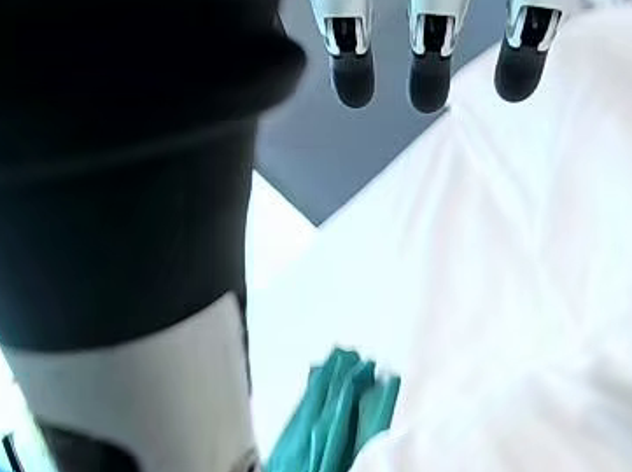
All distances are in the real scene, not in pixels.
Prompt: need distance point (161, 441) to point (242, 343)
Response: Roughly 1.6 centimetres

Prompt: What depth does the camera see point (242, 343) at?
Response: Roughly 8.2 centimetres

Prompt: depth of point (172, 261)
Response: Roughly 6.7 centimetres

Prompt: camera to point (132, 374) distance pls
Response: Roughly 7.2 centimetres

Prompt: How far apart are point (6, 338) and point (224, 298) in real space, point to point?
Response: Roughly 2.6 centimetres

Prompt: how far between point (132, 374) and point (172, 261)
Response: Roughly 1.7 centimetres

